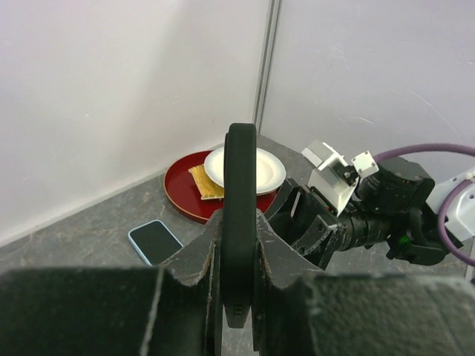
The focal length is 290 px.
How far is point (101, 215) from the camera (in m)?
0.637
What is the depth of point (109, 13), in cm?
54.3
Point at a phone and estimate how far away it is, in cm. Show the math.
Pixel: (154, 241)
Edges: (138, 252), (169, 230)
Apparent span = √((169 − 138)² + (252 − 230)²) = 38 px
Physical span ≈ 7.6 cm
Distance = focal length × physical span ÷ apparent span = 290 × 7.6 ÷ 38 = 58.0 cm
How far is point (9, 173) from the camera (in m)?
0.531
